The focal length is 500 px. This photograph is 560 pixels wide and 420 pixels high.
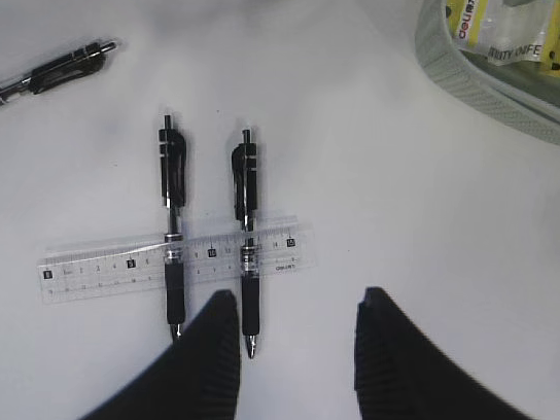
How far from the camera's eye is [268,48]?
32.5cm

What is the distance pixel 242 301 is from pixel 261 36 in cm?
17.1

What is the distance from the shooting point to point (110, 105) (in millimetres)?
326

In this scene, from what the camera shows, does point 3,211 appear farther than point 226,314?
Yes

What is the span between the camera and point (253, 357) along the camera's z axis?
0.338 metres

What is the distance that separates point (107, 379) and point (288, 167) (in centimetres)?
18.1

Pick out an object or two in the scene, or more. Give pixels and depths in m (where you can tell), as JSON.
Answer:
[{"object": "waste paper", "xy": [515, 34], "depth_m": 0.313}, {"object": "clear ruler", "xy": [170, 259]}]

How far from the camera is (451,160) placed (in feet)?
1.086

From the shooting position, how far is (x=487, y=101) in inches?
10.88

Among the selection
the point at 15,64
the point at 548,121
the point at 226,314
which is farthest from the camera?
the point at 15,64

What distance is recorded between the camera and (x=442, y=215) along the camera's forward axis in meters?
0.334

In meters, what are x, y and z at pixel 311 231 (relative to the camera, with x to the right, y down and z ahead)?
(0.021, 0.014, 0.333)

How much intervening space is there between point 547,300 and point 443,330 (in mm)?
74

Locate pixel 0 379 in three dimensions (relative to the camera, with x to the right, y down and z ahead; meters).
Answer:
(-0.179, 0.108, 0.336)

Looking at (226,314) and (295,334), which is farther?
(295,334)

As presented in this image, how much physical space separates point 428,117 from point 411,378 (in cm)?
27.5

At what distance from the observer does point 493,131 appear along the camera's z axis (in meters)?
0.330

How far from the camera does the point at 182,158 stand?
0.323 meters
